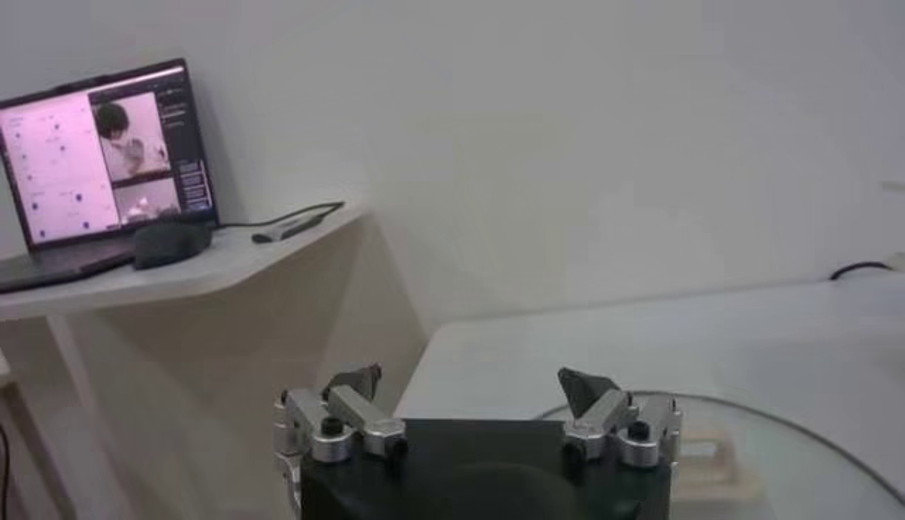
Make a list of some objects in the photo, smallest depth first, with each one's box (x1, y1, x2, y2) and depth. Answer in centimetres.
1. beige plastic object: [672, 428, 764, 503]; 30.5 cm
2. black computer mouse: [134, 222, 212, 270]; 45.8 cm
3. black laptop: [0, 59, 216, 292]; 71.4 cm

